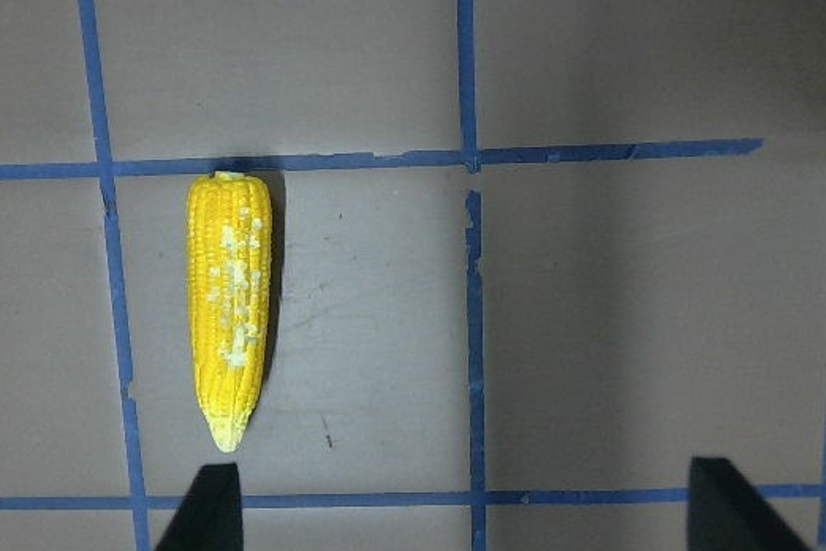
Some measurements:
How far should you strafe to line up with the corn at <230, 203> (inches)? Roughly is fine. 5 in to the left
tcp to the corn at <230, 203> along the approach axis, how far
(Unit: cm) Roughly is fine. roughly 29 cm
